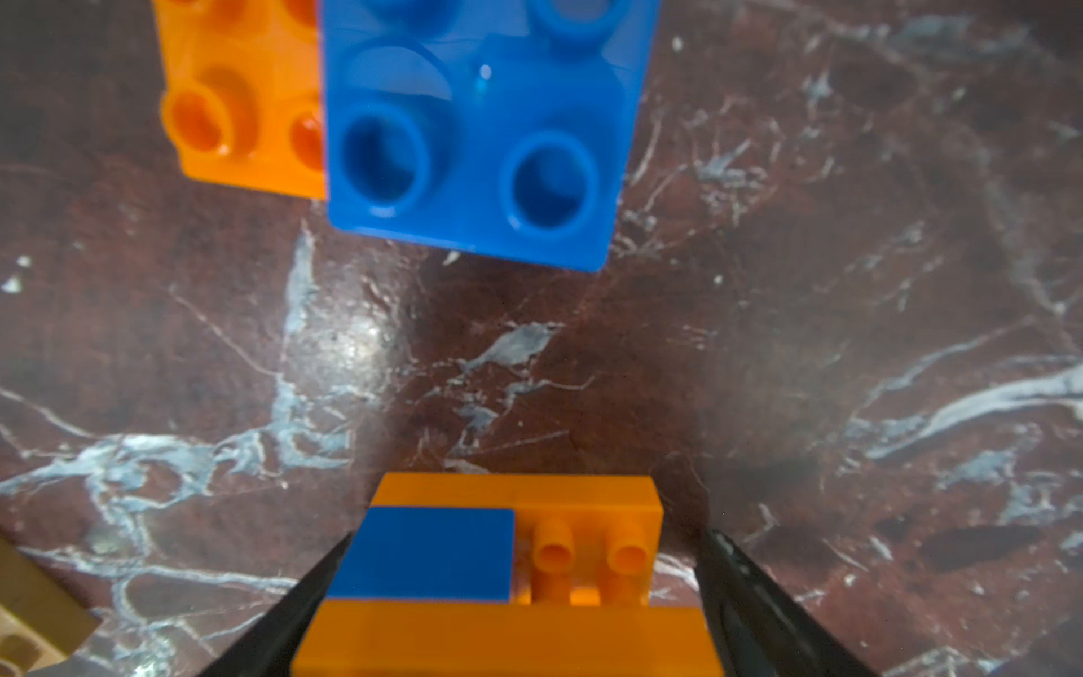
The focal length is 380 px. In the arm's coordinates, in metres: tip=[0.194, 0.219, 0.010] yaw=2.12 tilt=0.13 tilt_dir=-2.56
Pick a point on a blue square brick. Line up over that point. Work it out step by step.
Blue square brick: pixel (480, 133)
Spot straight below the gripper: (535, 549)
Gap right in the image ≈ -0.007 m
Gap up in the image ≈ 0.084 m
Image right, in the arm's axes = (cos(yaw), sin(yaw)) = (cos(2.12), sin(2.12)) = (-0.522, 0.853)
Image up, in the arm's axes = (-sin(yaw), cos(yaw)) = (-0.853, -0.522)
Move = gap right · image right + gap up · image up = -0.007 · (-0.522, 0.853) + 0.084 · (-0.853, -0.522) = (-0.068, -0.050) m
Target = tip + move = (0.194, 0.219) + (-0.068, -0.050) = (0.126, 0.169) m
Distance to move = √((-0.068)² + (-0.050)²) = 0.084 m
Already lined up (within 0.02 m)? 0.084 ≥ 0.02, so no
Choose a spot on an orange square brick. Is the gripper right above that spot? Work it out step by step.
Orange square brick: pixel (246, 100)
Spot straight below the gripper: (535, 549)
Gap right in the image ≈ -0.043 m
Gap up in the image ≈ 0.089 m
Image right, in the arm's axes = (cos(yaw), sin(yaw)) = (cos(2.12), sin(2.12)) = (-0.522, 0.853)
Image up, in the arm's axes = (-sin(yaw), cos(yaw)) = (-0.853, -0.522)
Move = gap right · image right + gap up · image up = -0.043 · (-0.522, 0.853) + 0.089 · (-0.853, -0.522) = (-0.053, -0.083) m
Target = tip + move = (0.194, 0.219) + (-0.053, -0.083) = (0.141, 0.136) m
Distance to move = √((-0.053)² + (-0.083)²) = 0.098 m
Lined up (within 0.02 m)? 0.098 ≥ 0.02, so no
